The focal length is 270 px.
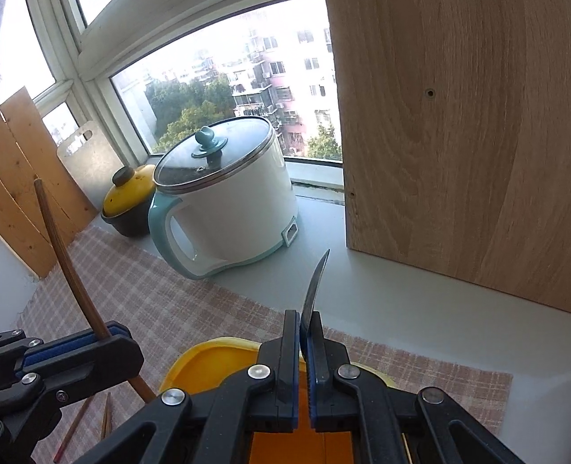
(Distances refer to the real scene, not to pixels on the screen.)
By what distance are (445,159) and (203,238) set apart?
0.281 m

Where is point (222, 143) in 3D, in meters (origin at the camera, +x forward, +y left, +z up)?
(0.325, 0.079, 0.112)

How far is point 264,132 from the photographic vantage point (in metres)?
0.318

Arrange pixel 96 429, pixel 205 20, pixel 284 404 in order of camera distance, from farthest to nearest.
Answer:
pixel 205 20
pixel 96 429
pixel 284 404

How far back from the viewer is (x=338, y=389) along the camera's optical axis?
72 millimetres

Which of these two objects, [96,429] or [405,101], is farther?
[96,429]

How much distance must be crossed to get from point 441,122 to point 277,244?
25.4cm

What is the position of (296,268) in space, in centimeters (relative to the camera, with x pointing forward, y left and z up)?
(35.8, -1.4, -4.9)

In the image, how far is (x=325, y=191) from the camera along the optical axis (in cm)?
44.6

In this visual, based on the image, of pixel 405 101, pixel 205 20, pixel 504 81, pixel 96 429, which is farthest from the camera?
pixel 205 20

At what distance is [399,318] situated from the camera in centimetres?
27.3

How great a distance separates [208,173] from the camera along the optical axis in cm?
28.1

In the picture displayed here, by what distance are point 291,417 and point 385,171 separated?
0.250m

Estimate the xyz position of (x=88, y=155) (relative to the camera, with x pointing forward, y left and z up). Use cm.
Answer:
(58.8, 54.2, 21.5)

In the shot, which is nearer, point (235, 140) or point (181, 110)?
point (235, 140)

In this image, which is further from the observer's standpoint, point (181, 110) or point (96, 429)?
point (181, 110)

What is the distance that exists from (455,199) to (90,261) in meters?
0.670

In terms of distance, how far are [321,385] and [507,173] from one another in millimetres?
241

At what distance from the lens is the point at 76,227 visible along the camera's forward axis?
23.69 inches

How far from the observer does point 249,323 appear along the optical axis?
31.4 centimetres

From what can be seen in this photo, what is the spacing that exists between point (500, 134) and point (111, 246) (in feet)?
2.187

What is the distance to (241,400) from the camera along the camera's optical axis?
64 mm

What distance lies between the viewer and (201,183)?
0.277 m
